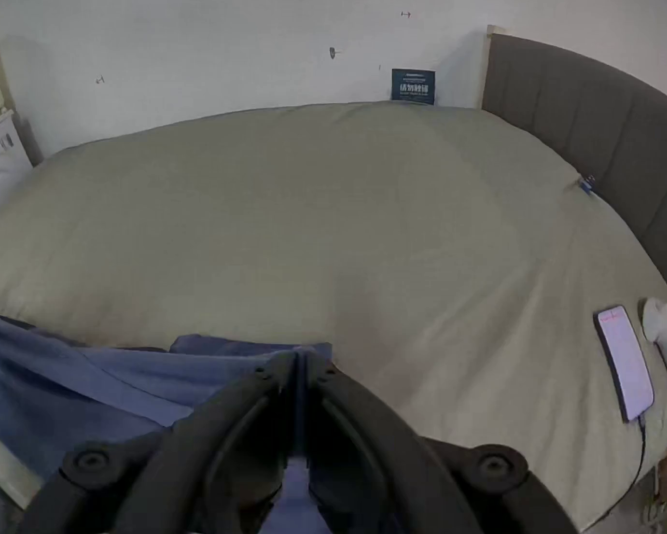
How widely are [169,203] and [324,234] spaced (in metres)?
0.302

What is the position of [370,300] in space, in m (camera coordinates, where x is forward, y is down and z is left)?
(0.306, 0.037, -0.042)

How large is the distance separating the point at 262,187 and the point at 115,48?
0.991 m

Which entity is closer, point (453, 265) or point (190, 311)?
point (190, 311)

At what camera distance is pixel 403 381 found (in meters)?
0.246

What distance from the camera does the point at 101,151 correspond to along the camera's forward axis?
68.7 cm

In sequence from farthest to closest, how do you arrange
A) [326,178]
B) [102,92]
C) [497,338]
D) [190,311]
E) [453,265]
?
1. [102,92]
2. [326,178]
3. [453,265]
4. [190,311]
5. [497,338]

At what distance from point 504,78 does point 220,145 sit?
36.36 inches

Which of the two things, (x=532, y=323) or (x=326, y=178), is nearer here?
(x=532, y=323)

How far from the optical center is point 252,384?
0.082m

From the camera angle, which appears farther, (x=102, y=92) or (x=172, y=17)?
(x=102, y=92)

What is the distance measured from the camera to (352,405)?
0.242 feet

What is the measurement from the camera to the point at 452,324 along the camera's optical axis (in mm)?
282

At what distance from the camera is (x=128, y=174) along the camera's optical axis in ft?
1.745

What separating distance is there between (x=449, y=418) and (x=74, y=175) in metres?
1.071

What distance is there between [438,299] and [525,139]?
0.604 m

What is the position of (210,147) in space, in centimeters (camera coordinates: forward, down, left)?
(59.8, -29.8, 30.9)

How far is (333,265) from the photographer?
338mm

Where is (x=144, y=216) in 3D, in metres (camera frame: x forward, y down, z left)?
(0.408, -0.084, 0.340)

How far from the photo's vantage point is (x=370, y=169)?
490 millimetres

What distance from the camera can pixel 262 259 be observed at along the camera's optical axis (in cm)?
34.5

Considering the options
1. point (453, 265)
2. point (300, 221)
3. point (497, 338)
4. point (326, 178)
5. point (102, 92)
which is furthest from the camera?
point (102, 92)

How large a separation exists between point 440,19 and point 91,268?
123.9cm
